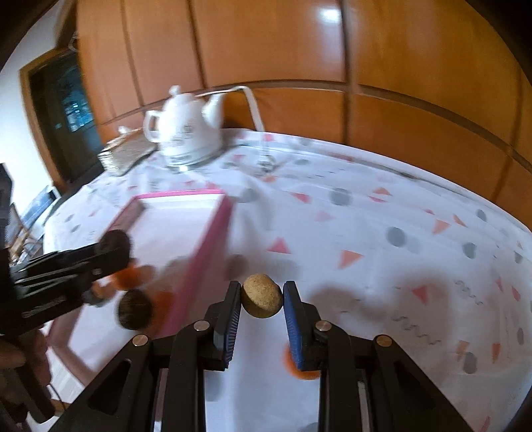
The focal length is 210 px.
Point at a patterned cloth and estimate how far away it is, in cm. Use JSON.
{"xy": [382, 239], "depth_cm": 23.1}
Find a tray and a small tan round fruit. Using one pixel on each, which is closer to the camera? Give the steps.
Tray: at (213, 239), depth ≈ 23.8 cm
Small tan round fruit: at (262, 296), depth ≈ 10.9 cm
Compare the depths: 10.9 < 23.8
Closer to the camera: small tan round fruit
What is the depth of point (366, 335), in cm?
15.6
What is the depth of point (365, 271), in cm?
20.5
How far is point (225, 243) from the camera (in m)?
0.243
